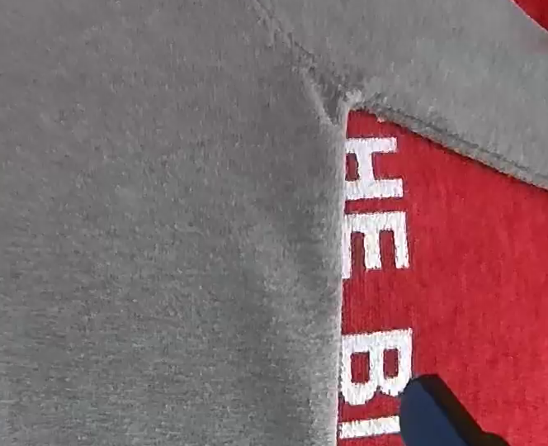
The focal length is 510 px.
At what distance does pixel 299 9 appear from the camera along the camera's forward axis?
248 mm

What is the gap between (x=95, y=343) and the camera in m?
0.204

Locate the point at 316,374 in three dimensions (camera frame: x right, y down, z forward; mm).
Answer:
(19, 61, 202)

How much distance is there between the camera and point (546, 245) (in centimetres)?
24.0

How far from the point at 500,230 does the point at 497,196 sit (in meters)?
0.016

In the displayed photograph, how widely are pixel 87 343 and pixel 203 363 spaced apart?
0.168ft

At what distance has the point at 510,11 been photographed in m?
0.277

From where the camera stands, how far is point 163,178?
8.76 inches

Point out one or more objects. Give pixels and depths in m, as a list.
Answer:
- small grey sweater (48, 200): 0.218 m

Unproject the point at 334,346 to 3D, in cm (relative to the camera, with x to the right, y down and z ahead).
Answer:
(2.6, 5.0, 20.6)

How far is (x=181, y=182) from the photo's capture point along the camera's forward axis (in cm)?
22.2

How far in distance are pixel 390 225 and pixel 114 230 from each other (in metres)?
0.124

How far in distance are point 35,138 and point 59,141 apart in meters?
0.014

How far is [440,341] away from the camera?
220mm

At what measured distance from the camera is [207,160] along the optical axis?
0.225m
